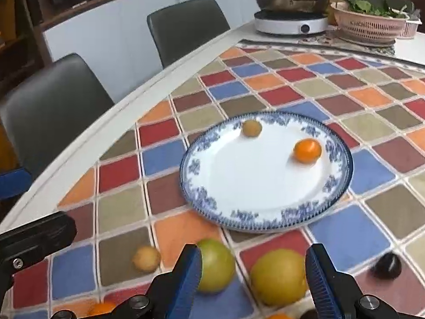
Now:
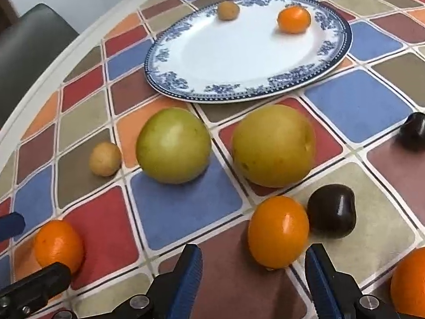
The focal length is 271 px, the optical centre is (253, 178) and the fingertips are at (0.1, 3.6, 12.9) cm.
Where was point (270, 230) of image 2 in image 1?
out of view
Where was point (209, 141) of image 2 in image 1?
[232, 262]
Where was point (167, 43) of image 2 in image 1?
[198, 154]
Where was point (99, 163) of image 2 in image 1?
[144, 263]
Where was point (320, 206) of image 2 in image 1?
out of view
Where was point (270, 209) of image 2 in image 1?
out of view
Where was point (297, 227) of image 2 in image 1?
out of view
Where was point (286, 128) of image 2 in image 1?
[290, 269]
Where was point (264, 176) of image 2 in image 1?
[273, 300]
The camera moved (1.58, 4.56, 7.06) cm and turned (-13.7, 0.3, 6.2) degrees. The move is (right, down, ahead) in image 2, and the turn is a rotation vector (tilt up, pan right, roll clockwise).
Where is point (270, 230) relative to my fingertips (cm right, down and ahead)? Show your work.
Same point in image 1: out of view, so can't triangulate
Depth ~ 12.8 cm
Right of the camera = (x - centre x) * depth / focal length = (270 - 253) * 12.8 / 271 = 0.8 cm
Down from the camera = (y - centre y) * depth / focal length = (230 - 178) * 12.8 / 271 = 2.5 cm
Offset = (right, down, depth) - fingertips = (0.8, 2.5, 12.8) - (0.1, 3.6, 12.9) = (0.7, -1.1, -0.1) cm
Would closing now pinch that exact spot? maybe
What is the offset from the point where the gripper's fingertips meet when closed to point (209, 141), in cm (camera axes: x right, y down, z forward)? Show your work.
Same point in image 1: (232, 262)
Lens distortion: too large to triangulate
Depth ~ 16.9 cm
Right of the camera = (x - centre x) * depth / focal length = (209 - 253) * 16.9 / 271 = -2.7 cm
Down from the camera = (y - centre y) * depth / focal length = (141 - 178) * 16.9 / 271 = -2.3 cm
Offset = (right, down, depth) - fingertips = (-2.7, -2.3, 16.9) - (0.1, 3.6, 12.9) = (-2.8, -5.9, 4.0) cm
Would closing now pinch that exact spot? no
